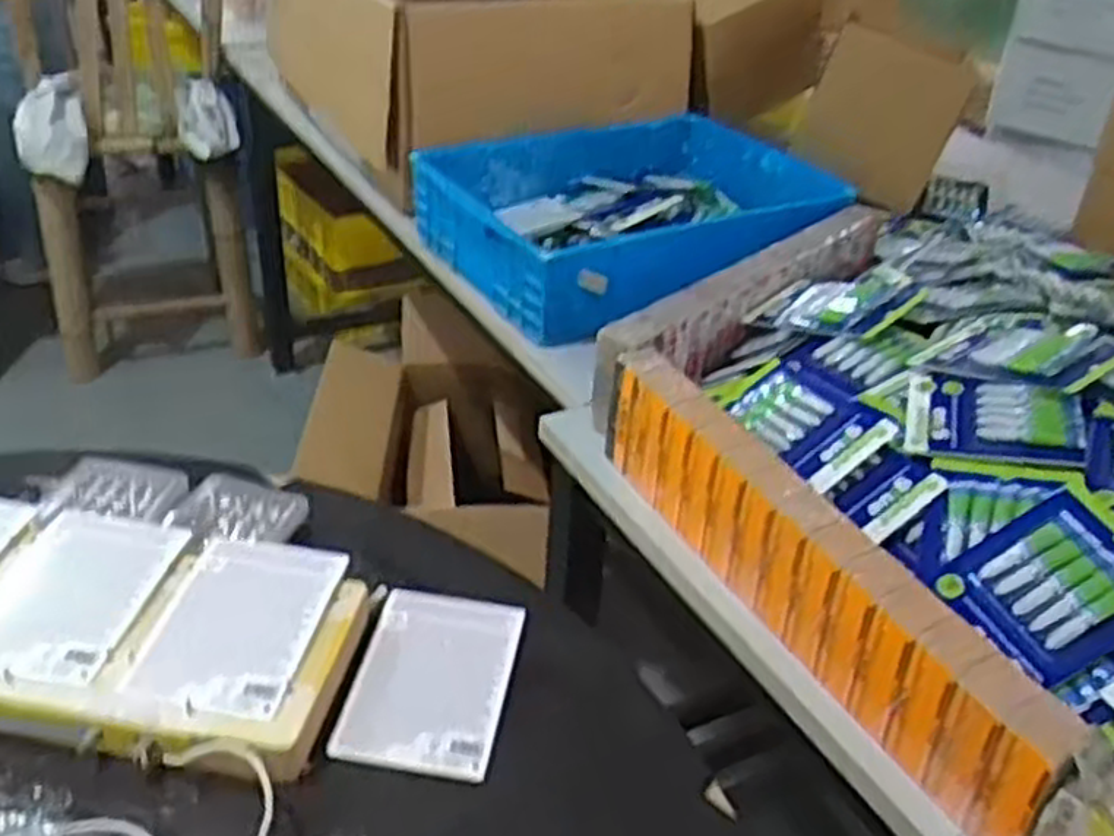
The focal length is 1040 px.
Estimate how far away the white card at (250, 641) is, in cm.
78.2
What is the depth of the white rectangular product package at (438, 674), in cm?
80.8
